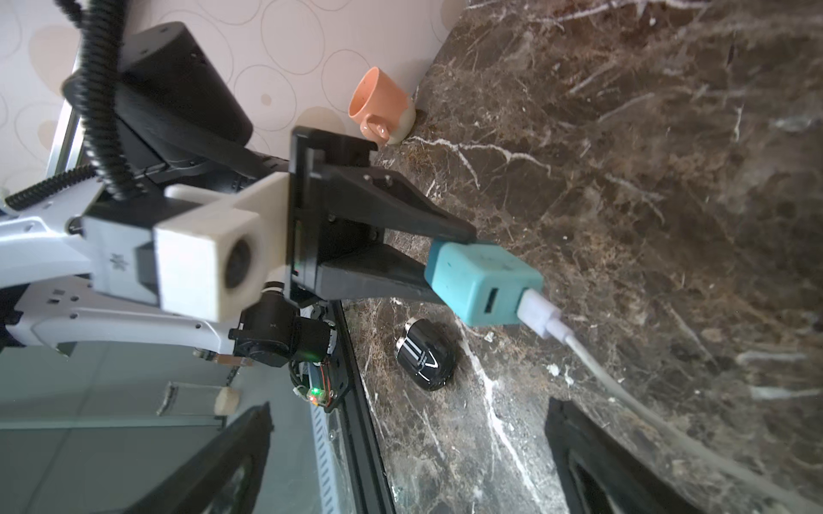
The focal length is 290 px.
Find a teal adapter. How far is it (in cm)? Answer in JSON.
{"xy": [478, 277], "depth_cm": 11.9}
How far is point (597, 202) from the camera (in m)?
0.244
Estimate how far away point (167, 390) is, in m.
0.655
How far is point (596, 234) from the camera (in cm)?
23.7
